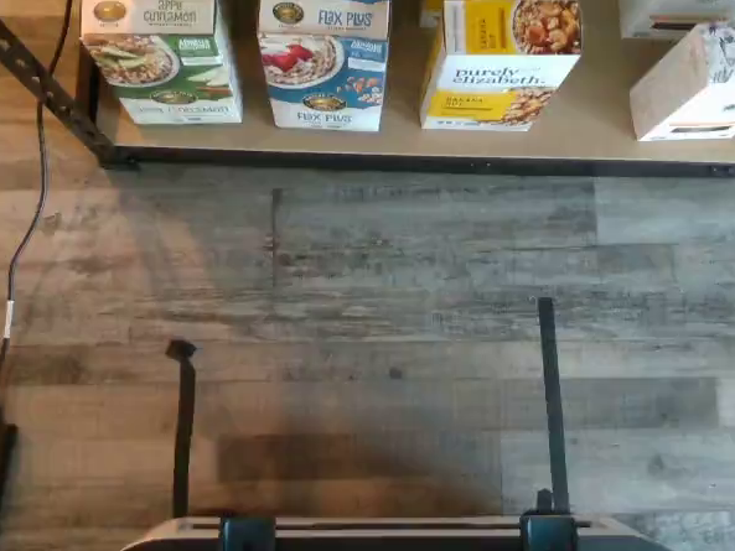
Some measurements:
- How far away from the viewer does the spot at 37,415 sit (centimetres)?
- Around 92 cm.
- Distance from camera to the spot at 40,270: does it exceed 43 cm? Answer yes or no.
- Yes.
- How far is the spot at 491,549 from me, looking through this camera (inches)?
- Around 25 in.
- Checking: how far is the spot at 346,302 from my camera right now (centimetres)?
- Around 95 cm.
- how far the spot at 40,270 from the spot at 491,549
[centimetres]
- Around 65 cm.
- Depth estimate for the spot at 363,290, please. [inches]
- Around 37 in.
